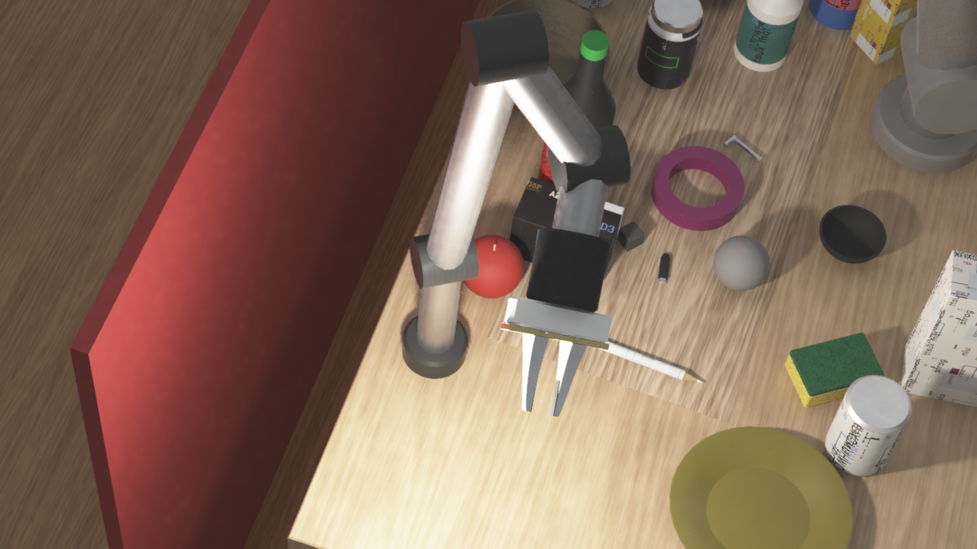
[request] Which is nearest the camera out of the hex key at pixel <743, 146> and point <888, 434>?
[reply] Point <888, 434>.
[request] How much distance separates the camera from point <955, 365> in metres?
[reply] 2.23 m.
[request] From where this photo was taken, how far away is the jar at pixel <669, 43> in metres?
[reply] 2.43 m.
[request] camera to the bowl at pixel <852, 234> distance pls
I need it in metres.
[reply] 2.41 m.
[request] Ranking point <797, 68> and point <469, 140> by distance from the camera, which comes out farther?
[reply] Point <797, 68>.
